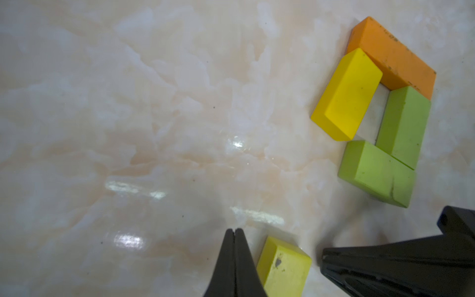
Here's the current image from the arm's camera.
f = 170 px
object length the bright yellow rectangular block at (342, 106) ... 63 millimetres.
